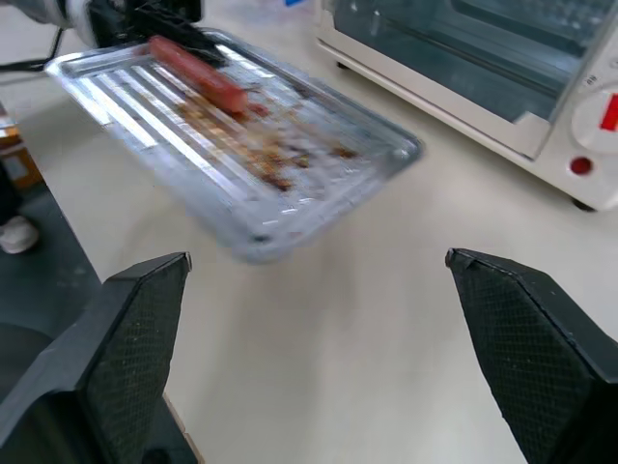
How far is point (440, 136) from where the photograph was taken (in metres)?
0.358

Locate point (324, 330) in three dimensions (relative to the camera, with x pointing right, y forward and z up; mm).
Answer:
(12, 218, -56)

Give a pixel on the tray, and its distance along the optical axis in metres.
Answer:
[240, 134], 0.215 metres

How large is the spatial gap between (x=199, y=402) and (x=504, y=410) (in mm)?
155

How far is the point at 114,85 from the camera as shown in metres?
0.235

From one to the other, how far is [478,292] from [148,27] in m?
0.287

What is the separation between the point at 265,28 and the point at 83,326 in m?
0.537

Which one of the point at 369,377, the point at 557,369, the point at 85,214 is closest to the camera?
the point at 557,369

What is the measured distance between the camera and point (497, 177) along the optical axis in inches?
12.47

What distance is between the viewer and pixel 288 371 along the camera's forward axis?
0.201 metres

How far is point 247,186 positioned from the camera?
18.7 cm

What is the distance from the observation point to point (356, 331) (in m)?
0.217

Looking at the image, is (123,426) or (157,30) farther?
(157,30)

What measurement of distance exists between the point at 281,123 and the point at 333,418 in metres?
0.163

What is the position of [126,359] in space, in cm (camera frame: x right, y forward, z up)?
(-3.1, 6.6, -2.2)

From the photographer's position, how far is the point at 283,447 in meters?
0.175

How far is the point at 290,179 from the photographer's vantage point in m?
0.194

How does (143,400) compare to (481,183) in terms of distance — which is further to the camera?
(481,183)
